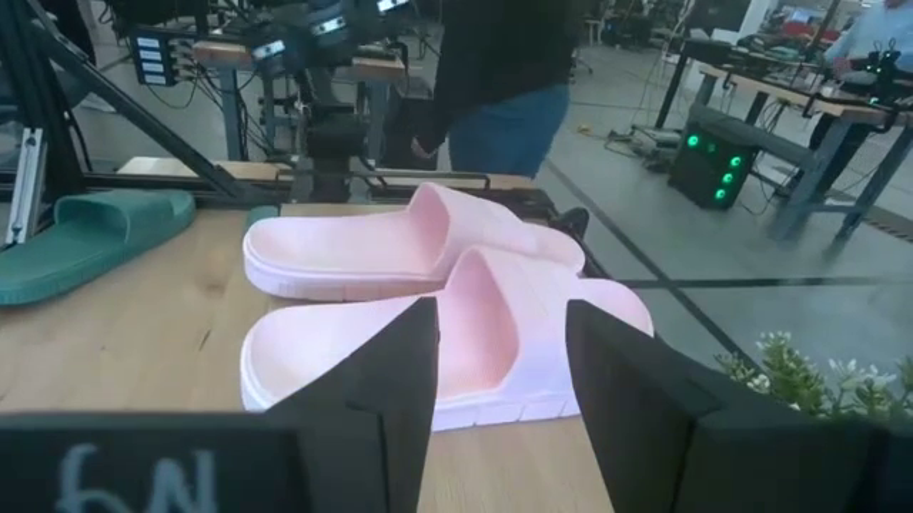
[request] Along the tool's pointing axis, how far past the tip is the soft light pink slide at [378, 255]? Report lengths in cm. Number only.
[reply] 21.5
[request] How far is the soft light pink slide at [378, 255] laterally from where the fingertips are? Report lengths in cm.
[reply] 6.4 to the left
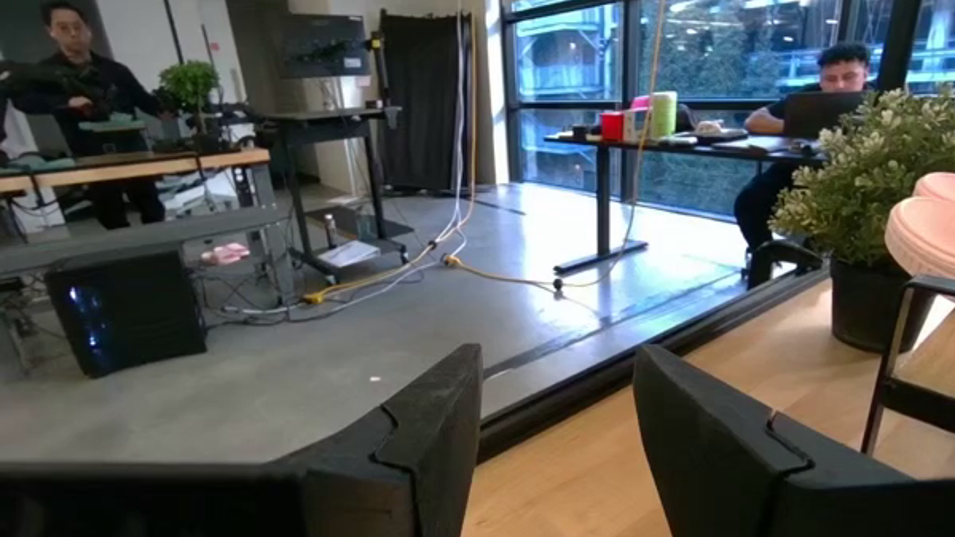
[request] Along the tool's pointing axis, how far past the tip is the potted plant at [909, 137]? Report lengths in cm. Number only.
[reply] 31.3
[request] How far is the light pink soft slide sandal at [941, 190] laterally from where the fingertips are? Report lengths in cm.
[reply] 23.5 to the right
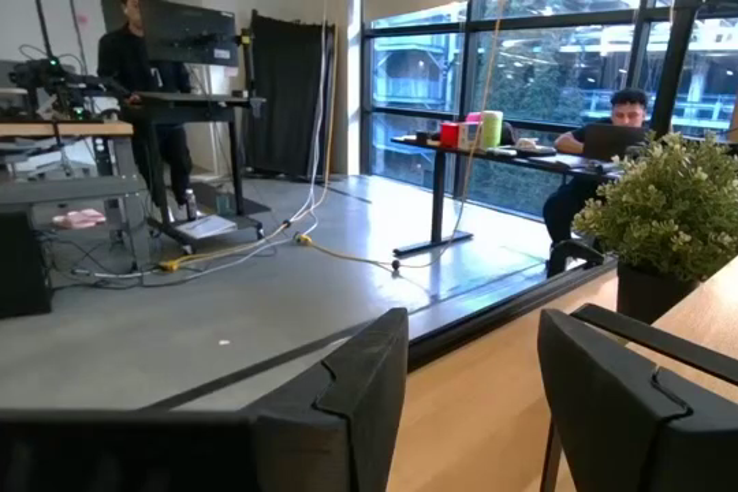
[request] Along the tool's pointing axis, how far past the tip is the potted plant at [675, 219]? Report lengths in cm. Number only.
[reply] 33.8
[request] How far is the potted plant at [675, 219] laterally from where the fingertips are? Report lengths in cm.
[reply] 23.3 to the right
